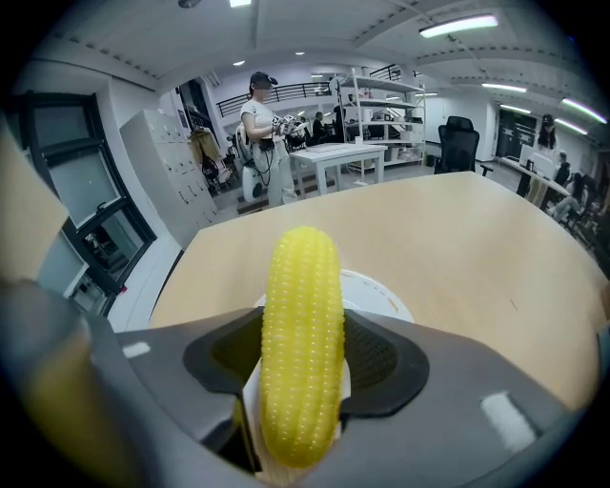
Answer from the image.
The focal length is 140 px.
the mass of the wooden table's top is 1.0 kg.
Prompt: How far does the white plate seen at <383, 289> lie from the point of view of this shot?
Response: 4.8 inches.

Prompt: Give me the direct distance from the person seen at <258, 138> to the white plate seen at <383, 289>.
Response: 54.2 inches.

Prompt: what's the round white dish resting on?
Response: it's resting on the light wooden table.

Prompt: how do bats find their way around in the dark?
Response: many bats use echolocation, making calls and listening for the echoes.

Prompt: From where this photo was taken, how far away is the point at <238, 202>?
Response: 100.6 inches.

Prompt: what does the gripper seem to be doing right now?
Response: it seems to be picking up or putting down a toy-looking ear of corn over a plate.

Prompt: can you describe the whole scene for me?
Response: a dark grey gripper is holding a yellow corn cob above a white plate on a light wooden table. behind it is a big, bright room with lockers, white shelves, a black office chair and a window on the left. several people are around, including one in a white top and a dark cap standing near a white table.

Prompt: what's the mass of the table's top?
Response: 1.0 kg

